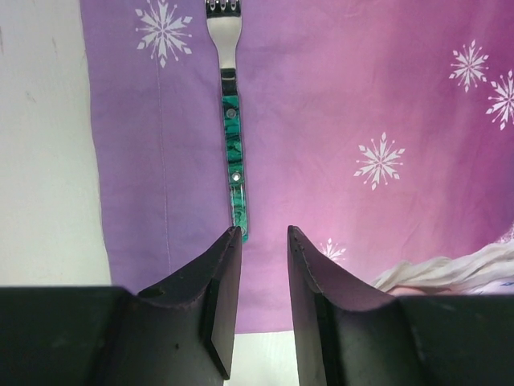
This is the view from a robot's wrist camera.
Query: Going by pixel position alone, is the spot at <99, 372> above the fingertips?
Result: No.
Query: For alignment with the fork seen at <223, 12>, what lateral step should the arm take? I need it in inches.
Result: Left by 1.1 inches.
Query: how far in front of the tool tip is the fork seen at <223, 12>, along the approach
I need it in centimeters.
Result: 14.3 centimeters.
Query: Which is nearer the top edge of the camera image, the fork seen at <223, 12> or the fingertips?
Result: The fork seen at <223, 12>.
